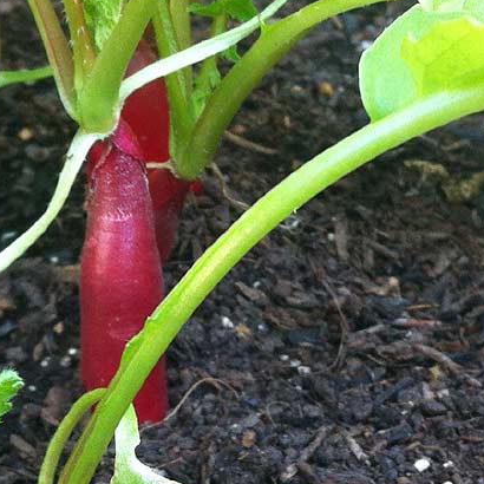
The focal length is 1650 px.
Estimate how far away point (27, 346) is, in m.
0.388
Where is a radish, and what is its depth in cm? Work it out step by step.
Location: (118, 267)
Edges: (118, 126), (139, 419)
Span in pixels = √((139 − 118)² + (419 − 126)²) = 294 px
True span ≈ 6.4 cm
Depth = focal length × true span / span in pixels = 1650 × 6.4 / 294 = 35.9 cm
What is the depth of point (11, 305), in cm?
39.7
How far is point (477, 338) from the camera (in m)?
0.383
